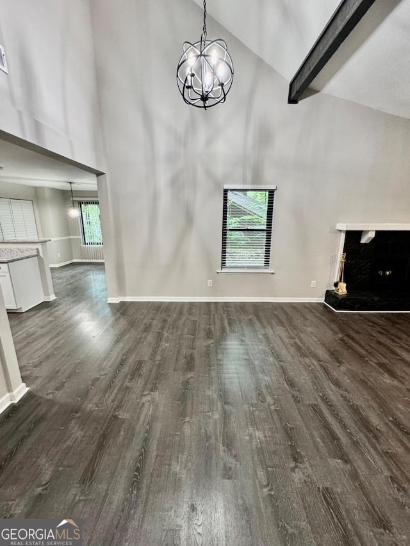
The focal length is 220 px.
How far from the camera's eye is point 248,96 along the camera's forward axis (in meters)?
3.49

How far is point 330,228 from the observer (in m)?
3.92

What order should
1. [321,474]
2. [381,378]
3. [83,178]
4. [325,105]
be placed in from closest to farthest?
[321,474], [381,378], [325,105], [83,178]

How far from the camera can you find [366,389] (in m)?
2.10

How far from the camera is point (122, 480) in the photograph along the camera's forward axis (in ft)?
4.46

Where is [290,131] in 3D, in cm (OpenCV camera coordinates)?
(137, -226, 359)

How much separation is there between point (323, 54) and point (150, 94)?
242cm

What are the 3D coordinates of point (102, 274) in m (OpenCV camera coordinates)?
(-2.90, 0.04, 6.34)

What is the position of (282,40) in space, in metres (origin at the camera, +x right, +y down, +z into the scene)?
(1.03, -3.09, 2.98)

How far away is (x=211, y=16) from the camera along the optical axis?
335cm

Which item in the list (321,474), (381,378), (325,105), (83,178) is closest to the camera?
(321,474)

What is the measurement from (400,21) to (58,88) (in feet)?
11.6

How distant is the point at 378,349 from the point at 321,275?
5.35ft

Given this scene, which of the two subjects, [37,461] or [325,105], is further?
[325,105]

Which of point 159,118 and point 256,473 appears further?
point 159,118

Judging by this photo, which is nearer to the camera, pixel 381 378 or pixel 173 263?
pixel 381 378

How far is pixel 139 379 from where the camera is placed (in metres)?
2.20

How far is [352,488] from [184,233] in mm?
3517

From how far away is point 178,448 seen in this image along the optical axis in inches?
61.0

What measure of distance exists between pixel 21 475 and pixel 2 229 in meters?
6.24

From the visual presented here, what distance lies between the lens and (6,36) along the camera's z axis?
6.20 ft

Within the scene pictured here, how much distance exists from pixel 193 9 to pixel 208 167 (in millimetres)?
2182

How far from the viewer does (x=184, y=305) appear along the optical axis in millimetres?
4094
